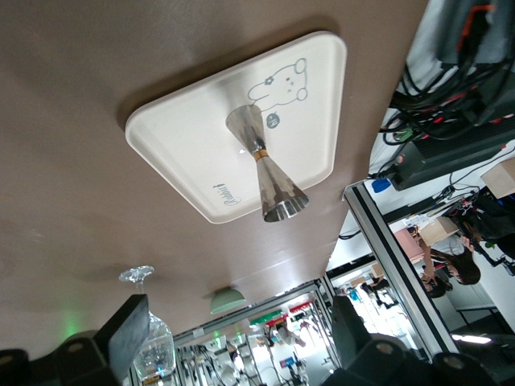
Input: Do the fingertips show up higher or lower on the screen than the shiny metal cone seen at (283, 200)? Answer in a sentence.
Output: In the image, the fingertips appear lower than the shiny metal cone seen at (283, 200).
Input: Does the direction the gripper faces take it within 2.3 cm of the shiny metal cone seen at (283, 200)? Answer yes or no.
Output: no
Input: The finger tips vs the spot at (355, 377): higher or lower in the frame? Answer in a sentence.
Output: In the frame, the finger tips appear higher than the spot at (355, 377).
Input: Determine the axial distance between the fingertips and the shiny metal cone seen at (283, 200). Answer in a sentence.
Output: The gripper's remaining advance to be level with the shiny metal cone seen at (283, 200) is 12 cm.
